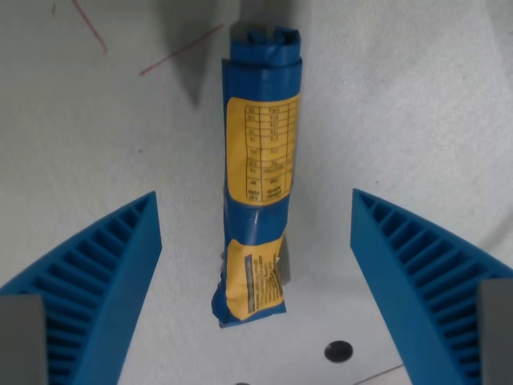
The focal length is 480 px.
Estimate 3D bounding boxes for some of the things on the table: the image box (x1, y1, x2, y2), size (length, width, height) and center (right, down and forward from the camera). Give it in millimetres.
1. blue rolled plastic wrapper: [212, 27, 302, 326], [147, 36, 36], [-2, -2, 239] mm

